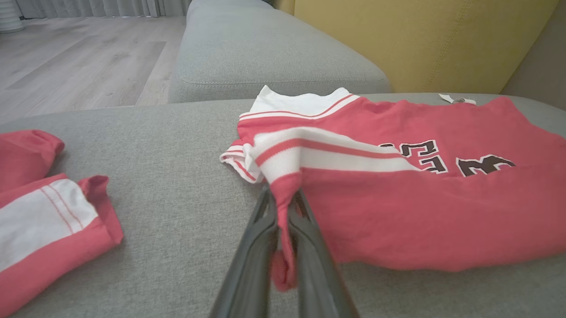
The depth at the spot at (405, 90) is 61.0 centimeters.
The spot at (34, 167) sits 15.3 centimeters from the camera.
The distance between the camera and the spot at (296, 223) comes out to 7.9 centimeters.
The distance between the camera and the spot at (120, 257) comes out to 13.0 centimeters.
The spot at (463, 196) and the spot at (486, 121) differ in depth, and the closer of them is the spot at (463, 196).
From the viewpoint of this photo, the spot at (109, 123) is 26.1 centimeters away.
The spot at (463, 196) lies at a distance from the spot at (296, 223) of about 15.4 centimeters.
